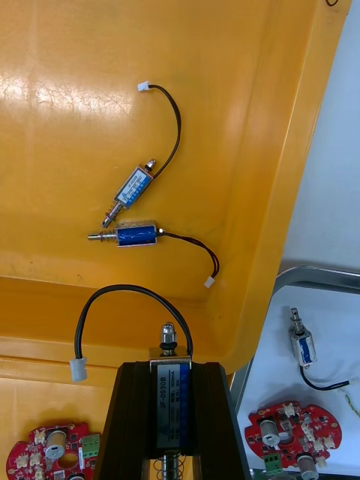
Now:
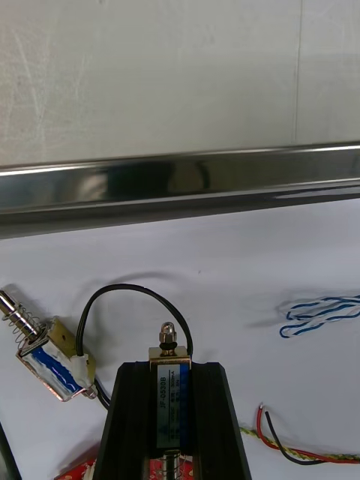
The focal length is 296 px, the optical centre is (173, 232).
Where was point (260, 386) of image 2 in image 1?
out of view
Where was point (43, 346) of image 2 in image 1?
[305, 337]
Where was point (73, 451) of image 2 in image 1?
[270, 398]
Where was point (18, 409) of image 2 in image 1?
[261, 366]
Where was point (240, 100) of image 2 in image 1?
out of view
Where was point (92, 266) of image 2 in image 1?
[329, 307]
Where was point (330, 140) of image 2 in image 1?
out of view
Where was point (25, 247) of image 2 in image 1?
[308, 292]
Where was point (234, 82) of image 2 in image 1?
out of view
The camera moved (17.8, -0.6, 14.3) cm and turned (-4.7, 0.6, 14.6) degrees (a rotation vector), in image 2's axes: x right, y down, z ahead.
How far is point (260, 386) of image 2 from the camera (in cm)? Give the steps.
Match in image 1: out of view, so can't triangulate
Estimated depth ≈ 15.5 cm
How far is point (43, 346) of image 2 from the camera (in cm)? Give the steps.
Match in image 1: (305, 337)
Lens distortion: small
Corrected for the turn = (305, 337) rotated by (4.7, -0.6, -14.6) degrees = (317, 275)
Disparity in x = 317 - 43 = 274 px
Pixels from centre = 317 - 173 = 144 px
Depth = (focal length · move right - pixels from centre · move ahead) / disparity = (296 · 17.8 - 144 · 14.3) / 274 = (5268.8 - 2059.2) / 274 = 3209.6 / 274 = 11.7 cm
